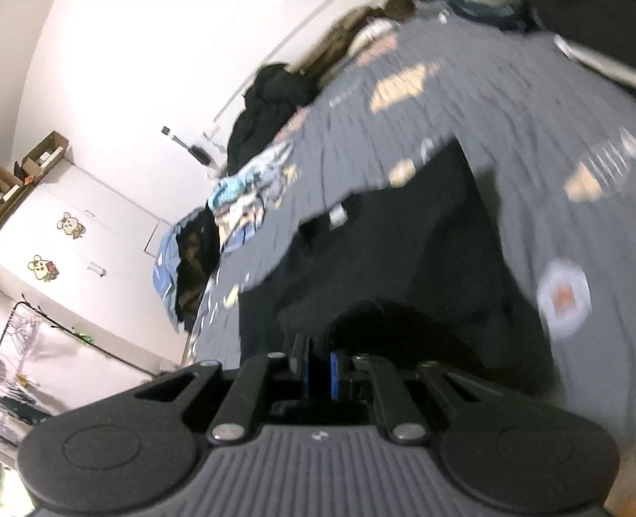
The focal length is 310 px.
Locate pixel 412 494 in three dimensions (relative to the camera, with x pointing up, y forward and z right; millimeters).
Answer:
(-39, 39, 16)

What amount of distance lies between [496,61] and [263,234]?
0.777m

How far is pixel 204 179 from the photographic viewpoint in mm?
2230

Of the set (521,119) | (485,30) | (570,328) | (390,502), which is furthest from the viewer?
(485,30)

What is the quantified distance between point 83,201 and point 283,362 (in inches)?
106.33

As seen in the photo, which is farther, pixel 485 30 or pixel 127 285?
pixel 127 285

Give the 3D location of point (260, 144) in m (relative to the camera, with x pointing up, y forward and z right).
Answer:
(0.571, 1.454, -0.284)

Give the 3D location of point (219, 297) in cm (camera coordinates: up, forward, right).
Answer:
(-11.9, 91.6, -30.4)

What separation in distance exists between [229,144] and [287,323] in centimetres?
151.4

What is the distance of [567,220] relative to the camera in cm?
26.2

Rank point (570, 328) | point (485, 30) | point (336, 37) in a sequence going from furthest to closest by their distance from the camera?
point (336, 37), point (485, 30), point (570, 328)

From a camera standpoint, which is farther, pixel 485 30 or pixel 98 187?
pixel 98 187

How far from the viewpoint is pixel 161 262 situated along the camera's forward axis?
1294 mm

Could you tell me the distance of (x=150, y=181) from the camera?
87.76 inches

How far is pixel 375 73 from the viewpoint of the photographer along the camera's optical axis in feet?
3.151

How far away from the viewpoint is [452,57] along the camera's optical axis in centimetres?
63.4

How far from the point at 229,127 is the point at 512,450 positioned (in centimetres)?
216.3

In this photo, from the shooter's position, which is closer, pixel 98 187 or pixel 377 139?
pixel 377 139

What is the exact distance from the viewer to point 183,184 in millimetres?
2265

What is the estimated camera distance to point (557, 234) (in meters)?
0.268

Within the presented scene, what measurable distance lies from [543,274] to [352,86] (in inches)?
40.07

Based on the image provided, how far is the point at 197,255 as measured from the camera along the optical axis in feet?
4.310

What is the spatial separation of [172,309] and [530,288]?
1420 mm
